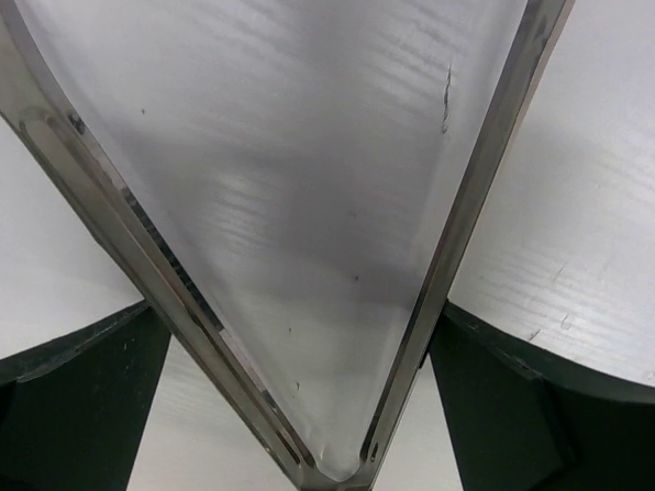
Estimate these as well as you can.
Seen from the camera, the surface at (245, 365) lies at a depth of 0.163 m.
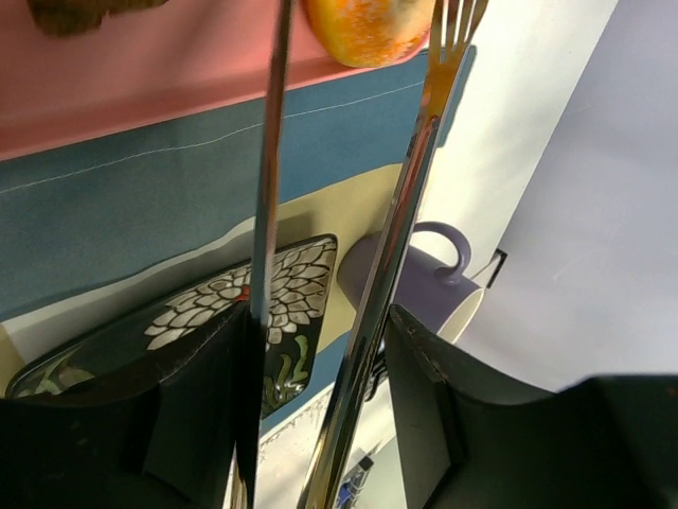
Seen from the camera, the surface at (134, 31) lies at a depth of 0.142 m.
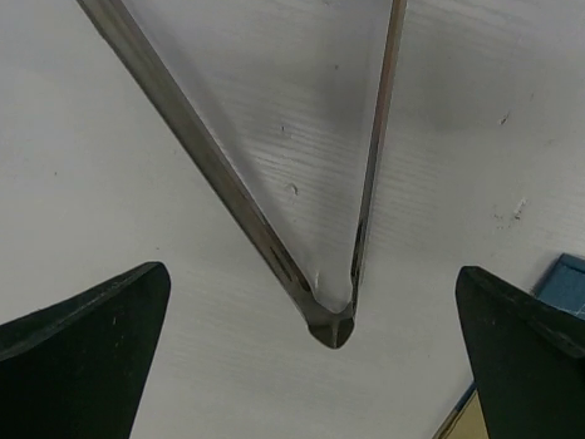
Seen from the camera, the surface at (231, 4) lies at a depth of 0.181 m.
